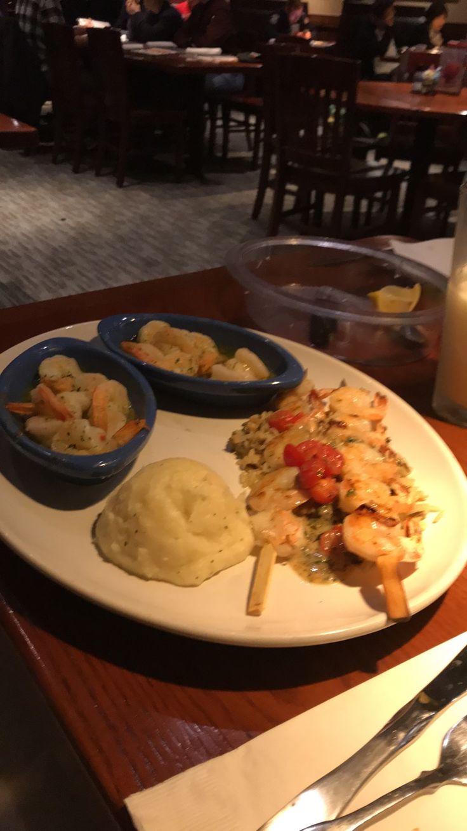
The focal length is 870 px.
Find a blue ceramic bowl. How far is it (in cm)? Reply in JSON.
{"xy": [222, 340], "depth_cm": 66.0}
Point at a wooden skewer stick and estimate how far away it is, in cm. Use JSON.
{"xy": [262, 579], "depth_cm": 44.5}
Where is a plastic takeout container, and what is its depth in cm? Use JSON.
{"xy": [338, 296], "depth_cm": 73.7}
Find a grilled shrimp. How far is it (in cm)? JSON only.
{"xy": [378, 535], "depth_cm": 45.4}
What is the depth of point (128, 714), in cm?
40.6
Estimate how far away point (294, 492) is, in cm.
50.0
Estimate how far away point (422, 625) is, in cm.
46.1
